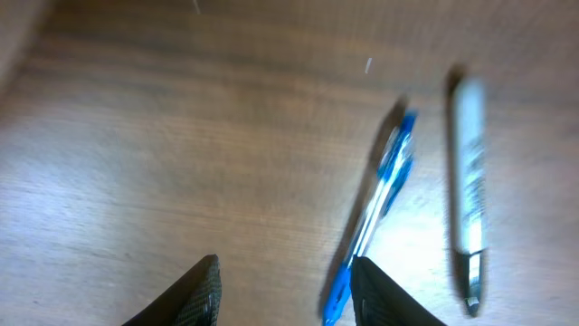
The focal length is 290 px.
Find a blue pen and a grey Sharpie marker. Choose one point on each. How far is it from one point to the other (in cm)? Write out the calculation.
Blue pen: pixel (394, 166), depth ~ 13.8 cm
Grey Sharpie marker: pixel (467, 104), depth ~ 12.4 cm
Gap across the image ~ 3.7 cm
Depth gap = 13.8 - 12.4 = 1.4 cm
Total distance = sqrt(gap across the image**2 + depth gap**2) = sqrt(3.7**2 + 1.4**2) = 4.0 cm
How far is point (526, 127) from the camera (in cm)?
13.4
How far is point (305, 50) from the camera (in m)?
0.129
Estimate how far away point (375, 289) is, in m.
0.070
